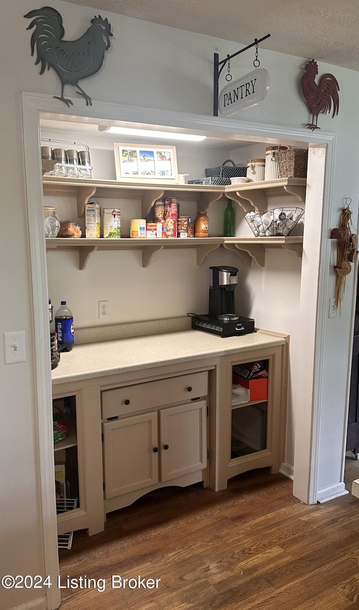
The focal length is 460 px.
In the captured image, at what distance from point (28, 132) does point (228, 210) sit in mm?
1826

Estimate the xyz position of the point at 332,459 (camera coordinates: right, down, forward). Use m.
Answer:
(0.92, 0.92, 2.78)

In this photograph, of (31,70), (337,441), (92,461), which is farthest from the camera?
(337,441)

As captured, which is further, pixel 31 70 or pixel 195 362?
pixel 195 362

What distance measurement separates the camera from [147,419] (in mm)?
2529

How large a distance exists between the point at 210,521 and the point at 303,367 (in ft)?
3.25

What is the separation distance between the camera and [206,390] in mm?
2721

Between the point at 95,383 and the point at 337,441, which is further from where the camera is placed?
the point at 337,441

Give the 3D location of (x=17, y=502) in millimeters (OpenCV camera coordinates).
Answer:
(-634, 771, 1812)

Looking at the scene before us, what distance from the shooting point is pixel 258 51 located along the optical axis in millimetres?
2100

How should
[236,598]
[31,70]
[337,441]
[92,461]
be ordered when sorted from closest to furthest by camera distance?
[31,70] → [236,598] → [92,461] → [337,441]

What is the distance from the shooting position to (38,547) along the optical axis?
1866 mm

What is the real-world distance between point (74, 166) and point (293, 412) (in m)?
1.97

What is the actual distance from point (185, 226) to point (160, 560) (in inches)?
74.0

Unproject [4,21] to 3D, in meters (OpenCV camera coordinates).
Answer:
(-0.60, -0.96, 1.58)

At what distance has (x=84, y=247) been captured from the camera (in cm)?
268

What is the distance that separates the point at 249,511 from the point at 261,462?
0.40 meters

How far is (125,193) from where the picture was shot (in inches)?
113

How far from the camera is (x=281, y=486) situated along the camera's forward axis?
288 cm

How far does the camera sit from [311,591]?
2.04 m

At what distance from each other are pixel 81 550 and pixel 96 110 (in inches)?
79.8

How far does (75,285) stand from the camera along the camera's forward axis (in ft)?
9.17
